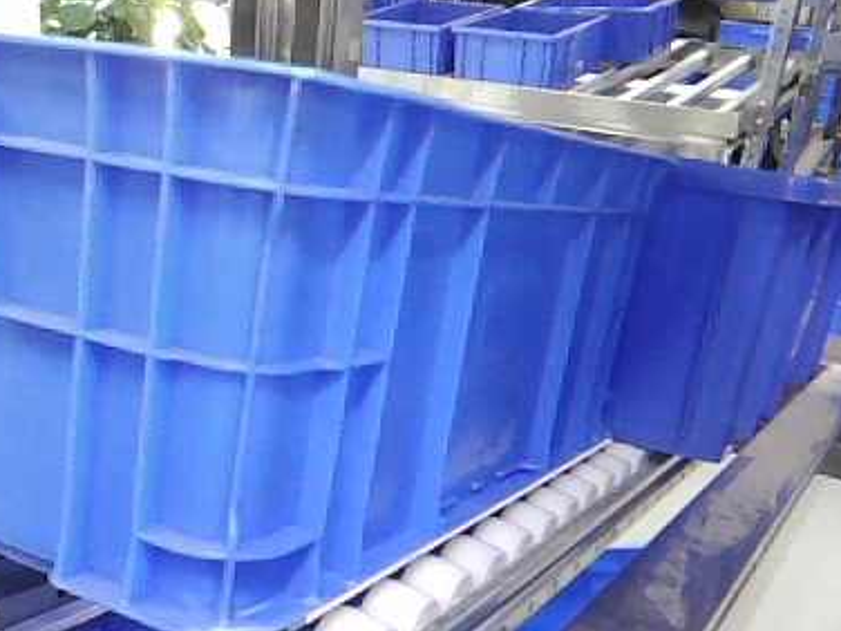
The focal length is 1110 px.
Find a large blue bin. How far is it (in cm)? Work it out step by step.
Position in the image: (745, 253)
Opposite edges: (683, 453), (771, 174)
Size in pixels = √((771 - 683)² + (453 - 174)²) = 293 px
Physical size ≈ 16.8 cm
Depth = focal length · physical size / size in pixels = 1110 · 16.8 / 293 = 63.6 cm
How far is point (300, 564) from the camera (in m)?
0.353
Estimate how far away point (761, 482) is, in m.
0.558
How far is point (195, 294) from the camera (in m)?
0.310
